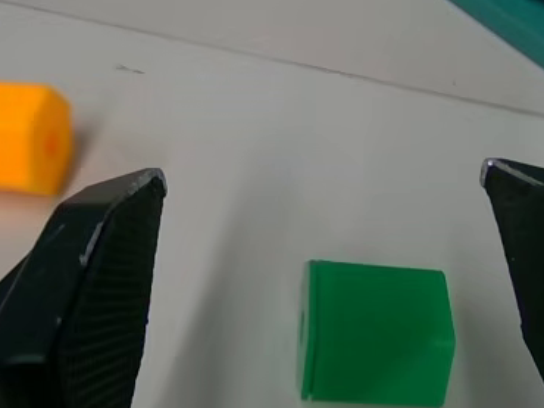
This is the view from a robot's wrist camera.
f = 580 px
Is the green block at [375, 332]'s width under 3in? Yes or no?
yes
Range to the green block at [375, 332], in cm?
Roughly 12.3cm from the viewpoint.
